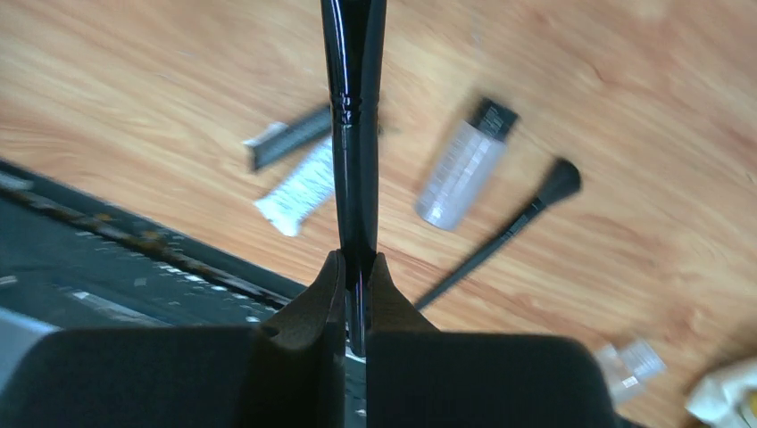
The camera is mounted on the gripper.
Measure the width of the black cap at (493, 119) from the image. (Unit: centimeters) 2.4
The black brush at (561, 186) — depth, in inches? 10.9
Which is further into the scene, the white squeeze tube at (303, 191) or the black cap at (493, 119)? white squeeze tube
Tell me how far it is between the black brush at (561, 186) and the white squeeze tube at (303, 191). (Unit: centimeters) 18.6
